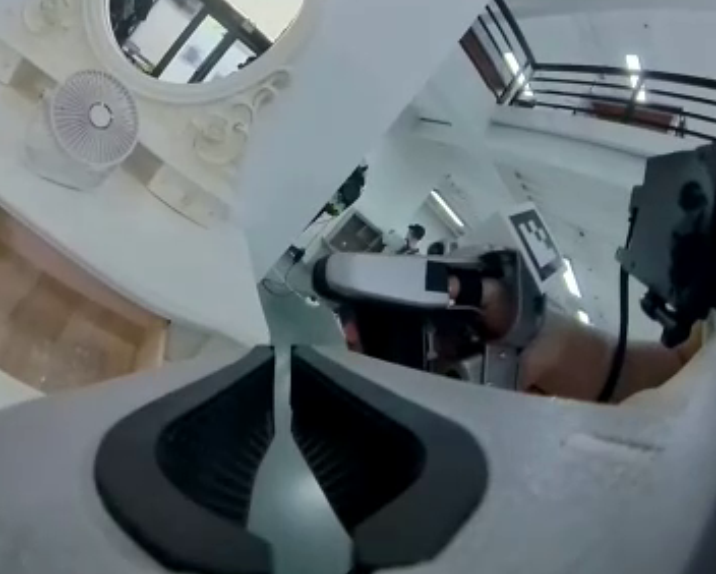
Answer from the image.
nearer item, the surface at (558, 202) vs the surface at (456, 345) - The surface at (456, 345).
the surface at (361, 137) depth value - 83.2cm.
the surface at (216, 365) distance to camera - 9.2cm.
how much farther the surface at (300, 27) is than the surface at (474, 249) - 32.3cm.
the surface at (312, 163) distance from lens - 80.6cm.
